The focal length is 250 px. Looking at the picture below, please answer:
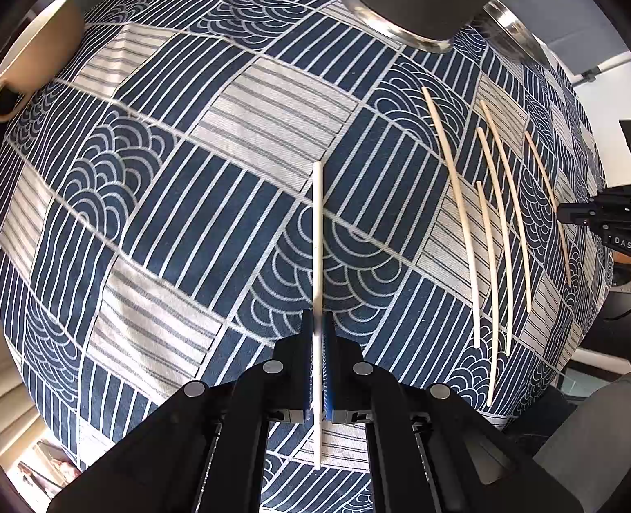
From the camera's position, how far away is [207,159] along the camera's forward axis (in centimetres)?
10.7

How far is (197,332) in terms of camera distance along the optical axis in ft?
0.34

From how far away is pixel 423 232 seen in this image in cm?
12.9

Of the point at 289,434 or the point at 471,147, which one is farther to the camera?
the point at 471,147

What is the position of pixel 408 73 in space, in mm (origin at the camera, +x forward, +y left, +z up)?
(135, -66, 130)

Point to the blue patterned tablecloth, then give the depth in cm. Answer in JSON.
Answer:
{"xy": [173, 218], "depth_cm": 10.3}

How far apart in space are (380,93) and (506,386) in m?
0.24

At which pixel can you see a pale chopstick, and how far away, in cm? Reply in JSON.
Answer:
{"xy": [318, 235], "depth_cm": 11.8}

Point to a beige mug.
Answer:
(33, 56)

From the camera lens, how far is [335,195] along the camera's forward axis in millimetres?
120

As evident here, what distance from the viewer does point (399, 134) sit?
12.9 centimetres

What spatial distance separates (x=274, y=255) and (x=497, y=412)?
0.23 m

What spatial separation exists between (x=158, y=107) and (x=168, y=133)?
0.02 metres

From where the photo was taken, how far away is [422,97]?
13.6 centimetres

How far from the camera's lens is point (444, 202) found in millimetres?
133

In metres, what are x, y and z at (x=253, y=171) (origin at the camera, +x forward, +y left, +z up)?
(0.112, 0.029, 0.040)

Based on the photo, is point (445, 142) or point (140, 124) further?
point (445, 142)

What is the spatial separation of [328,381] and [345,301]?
53 mm

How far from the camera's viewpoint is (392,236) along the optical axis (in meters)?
0.12

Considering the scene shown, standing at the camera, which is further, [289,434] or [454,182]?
[454,182]
